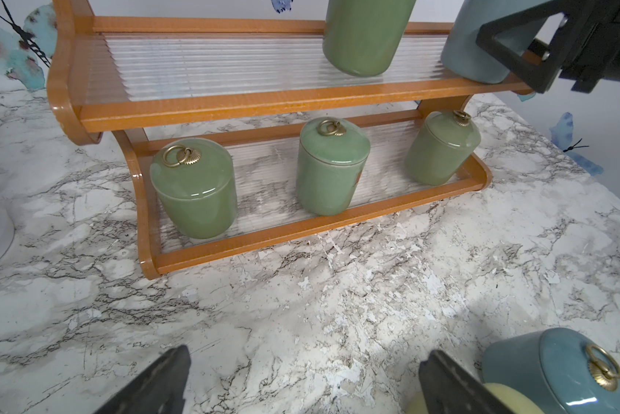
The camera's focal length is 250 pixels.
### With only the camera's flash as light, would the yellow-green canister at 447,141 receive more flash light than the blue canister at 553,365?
no

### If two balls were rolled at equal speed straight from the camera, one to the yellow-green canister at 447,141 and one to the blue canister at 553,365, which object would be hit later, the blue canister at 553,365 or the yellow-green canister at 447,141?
the yellow-green canister

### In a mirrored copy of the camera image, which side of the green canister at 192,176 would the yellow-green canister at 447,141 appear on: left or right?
left

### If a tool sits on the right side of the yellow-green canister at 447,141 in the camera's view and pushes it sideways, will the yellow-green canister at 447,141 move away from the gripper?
no

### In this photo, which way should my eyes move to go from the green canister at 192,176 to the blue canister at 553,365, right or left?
right

